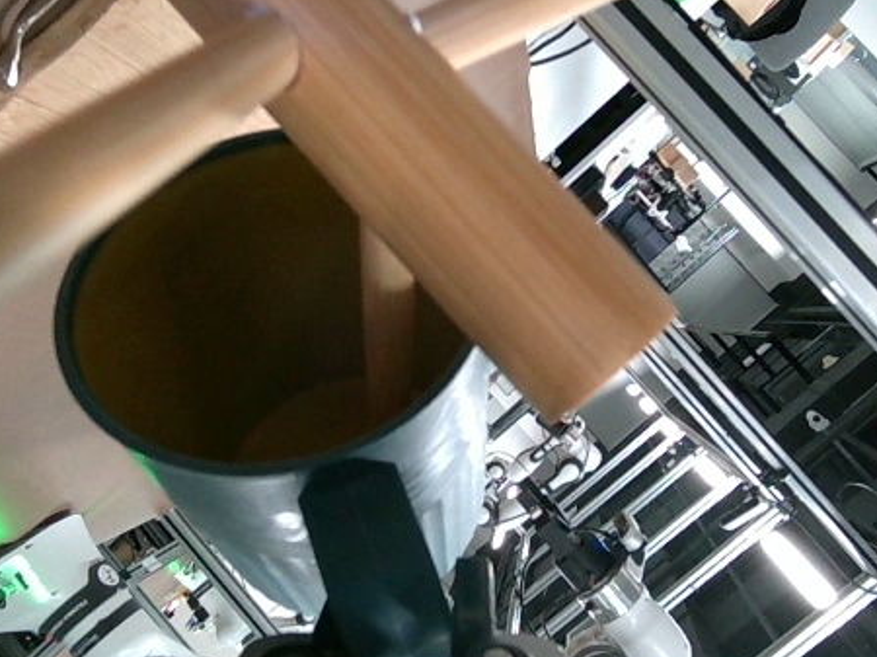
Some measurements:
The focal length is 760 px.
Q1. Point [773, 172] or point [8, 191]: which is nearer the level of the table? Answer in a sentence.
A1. Of point [773, 172] and point [8, 191], point [8, 191] is lower.

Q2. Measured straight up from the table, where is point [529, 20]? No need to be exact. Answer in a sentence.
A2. Measured up from the table, point [529, 20] is at 24 cm.

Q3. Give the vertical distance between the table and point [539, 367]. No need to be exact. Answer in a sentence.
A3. Point [539, 367] is 28 cm above the table.

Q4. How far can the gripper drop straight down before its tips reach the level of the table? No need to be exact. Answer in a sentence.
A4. The tool tip's height over the table is 31 cm.

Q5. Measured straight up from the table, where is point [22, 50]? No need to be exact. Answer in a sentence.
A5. Point [22, 50] is 0 cm above the table.

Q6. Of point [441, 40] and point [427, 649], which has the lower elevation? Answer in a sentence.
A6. The one that's lower is point [441, 40].

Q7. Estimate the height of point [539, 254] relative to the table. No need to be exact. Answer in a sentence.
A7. Measured up from the table, point [539, 254] is at 27 cm.

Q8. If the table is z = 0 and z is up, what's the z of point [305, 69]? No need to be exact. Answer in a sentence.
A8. Relative to the table, the height of point [305, 69] is 23 cm.

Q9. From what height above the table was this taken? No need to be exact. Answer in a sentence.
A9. The lens's height over the table is 28 cm.

